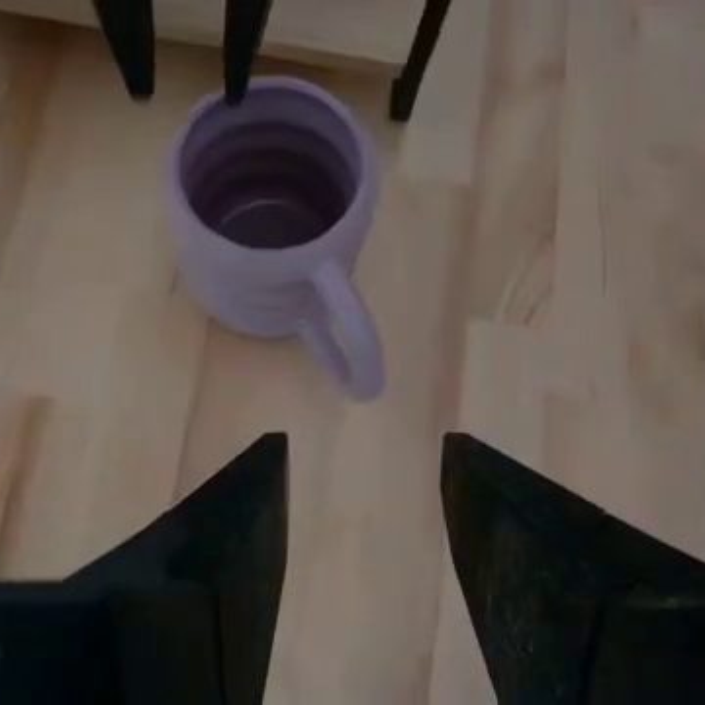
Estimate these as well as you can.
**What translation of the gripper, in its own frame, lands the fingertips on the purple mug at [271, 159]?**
3.2 centimetres to the left; 4.3 centimetres up; 20.4 centimetres forward

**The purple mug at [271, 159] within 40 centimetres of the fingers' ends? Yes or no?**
yes

